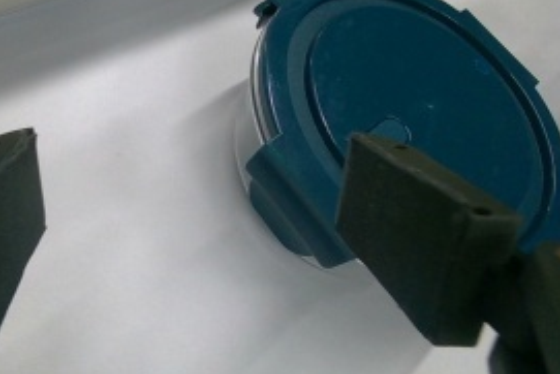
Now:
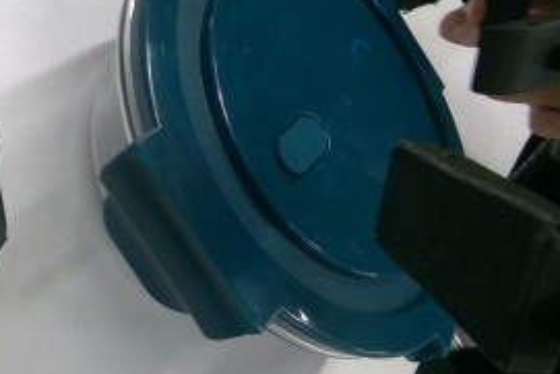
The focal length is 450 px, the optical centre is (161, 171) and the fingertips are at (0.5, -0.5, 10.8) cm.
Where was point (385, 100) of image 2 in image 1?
[469, 101]
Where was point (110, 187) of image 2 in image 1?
[252, 173]
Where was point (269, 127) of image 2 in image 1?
[358, 128]
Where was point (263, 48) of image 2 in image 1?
[355, 75]
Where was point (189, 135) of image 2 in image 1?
[300, 137]
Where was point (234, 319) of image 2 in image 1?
[340, 251]
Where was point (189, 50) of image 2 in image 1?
[296, 83]
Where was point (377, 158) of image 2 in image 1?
[460, 146]
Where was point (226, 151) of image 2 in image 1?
[326, 145]
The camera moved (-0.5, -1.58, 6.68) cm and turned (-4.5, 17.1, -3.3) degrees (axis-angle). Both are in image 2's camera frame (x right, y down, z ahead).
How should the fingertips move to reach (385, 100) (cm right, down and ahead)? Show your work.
In image 1: (469, 101)
Lens distortion: small
With the camera's turn undone = (469, 101) rotated by (4.5, -17.1, 3.3) degrees = (307, 89)
Shift in x = 307 - 385 = -78 px
Pixels from centre = 307 - 161 = 146 px
Depth = (focal length · move right - pixels from centre · move ahead) / shift = (450 · (-0.5) - 146 · 6.68) / (-78) = (-225 - 975.28) / (-78) = -1200.28 / (-78) = 15.4 cm
Right of the camera = (x - centre x) · depth / focal length = (385 - 161) · 15.4 / 450 = 7.7 cm
Down from the camera = (y - centre y) · depth / focal length = (100 - 171) · 15.4 / 450 = -2.4 cm
Offset = (right, down, depth) - fingertips = (7.7, -2.4, 15.4) - (0.5, -0.5, 10.8) = (7.2, -1.9, 4.6) cm
Would closing now pinch that exact spot? no
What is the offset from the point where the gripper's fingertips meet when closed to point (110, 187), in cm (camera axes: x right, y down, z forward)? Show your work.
In image 1: (252, 173)
Lens distortion: small
With the camera's turn undone = (252, 173) rotated by (4.5, -17.1, 3.3) degrees = (117, 139)
Shift in y = 139 - 187 = -48 px
Pixels from centre = 139 - 171 = -32 px
Depth = (focal length · move down - pixels from centre · move ahead) / shift = (450 · (-1.58) - (-32) · 6.68) / (-48) = (-711 - (-213.76)) / (-48) = -497.24 / (-48) = 10.4 cm
Right of the camera = (x - centre x) · depth / focal length = (110 - 161) · 10.4 / 450 = -1.2 cm
Down from the camera = (y - centre y) · depth / focal length = (187 - 171) · 10.4 / 450 = 0.4 cm
Offset = (right, down, depth) - fingertips = (-1.2, 0.4, 10.4) - (0.5, -0.5, 10.8) = (-1.7, 0.9, -0.4) cm
Would closing now pinch that exact spot? yes
